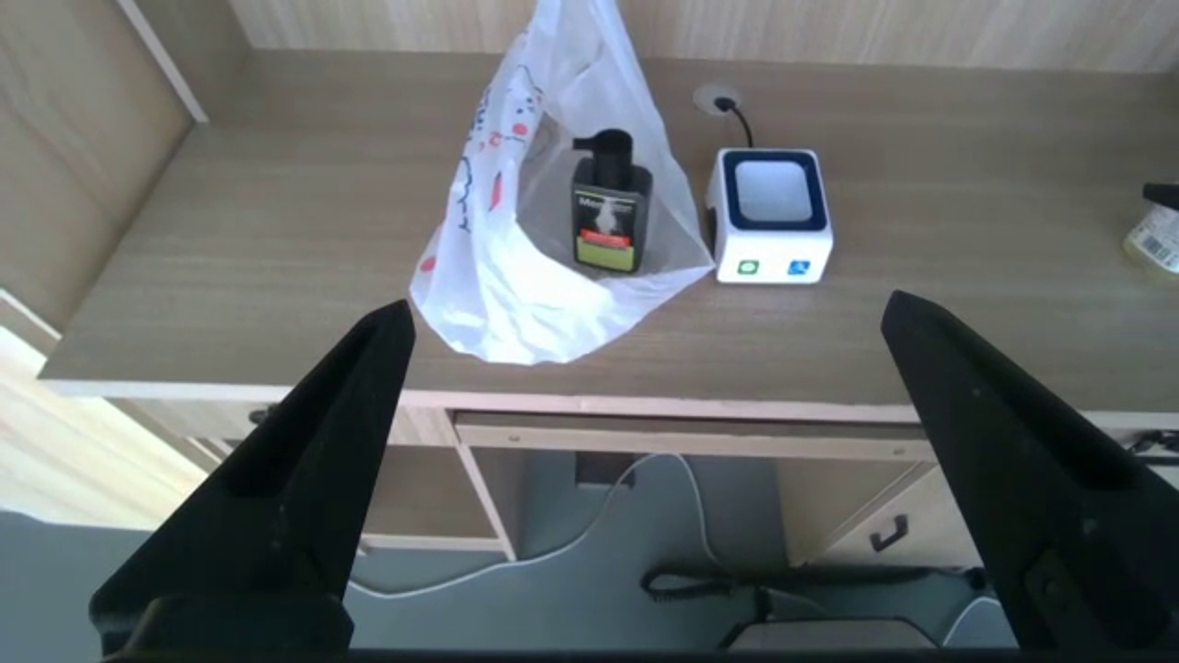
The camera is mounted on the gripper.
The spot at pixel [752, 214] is 5.7 centimeters above the table.
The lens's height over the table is 42.8 centimeters.
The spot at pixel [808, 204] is 5.9 centimeters above the table.
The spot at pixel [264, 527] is 35.1 centimeters above the table.
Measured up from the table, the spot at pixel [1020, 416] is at 34.8 centimeters.
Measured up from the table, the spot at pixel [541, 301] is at 8.6 centimeters.
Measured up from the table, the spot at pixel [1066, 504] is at 35.1 centimeters.
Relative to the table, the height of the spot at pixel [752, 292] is 0.0 centimeters.
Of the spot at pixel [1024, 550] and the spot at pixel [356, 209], the spot at pixel [356, 209] is lower.
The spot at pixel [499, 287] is 8.5 centimeters above the table.
